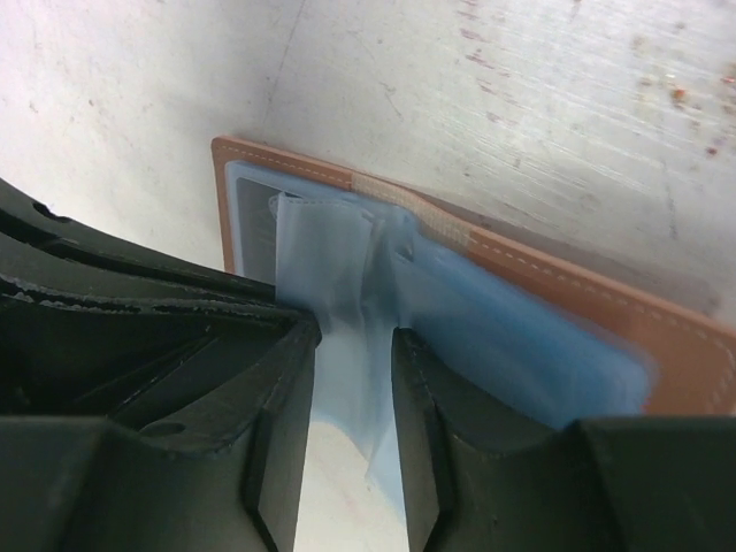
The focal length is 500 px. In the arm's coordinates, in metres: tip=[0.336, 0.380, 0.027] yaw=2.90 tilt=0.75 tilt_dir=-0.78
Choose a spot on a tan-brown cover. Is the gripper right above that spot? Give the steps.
Tan-brown cover: at (705, 357)
Spot straight below the gripper: (364, 327)
Error right in the picture ≈ 0.083 m
Error up in the picture ≈ 0.028 m (measured in the arm's xy plane; from this camera angle, the point appears below the landing spot)
Picture right, in the arm's axes = (cos(yaw), sin(yaw)) = (cos(2.90), sin(2.90)) = (-0.971, 0.239)
Picture up, in the arm's axes = (-sin(yaw), cos(yaw)) = (-0.239, -0.971)
Move = error right × picture right + error up × picture up = 0.083 × (-0.971, 0.239) + 0.028 × (-0.239, -0.971) = (-0.087, -0.007) m
New position = tip + move = (0.336, 0.380) + (-0.087, -0.007) = (0.249, 0.373) m
Length of the move = √((-0.087)² + (-0.007)²) = 0.087 m
Lined up (within 0.02 m)? 0.087 ≥ 0.02, so no
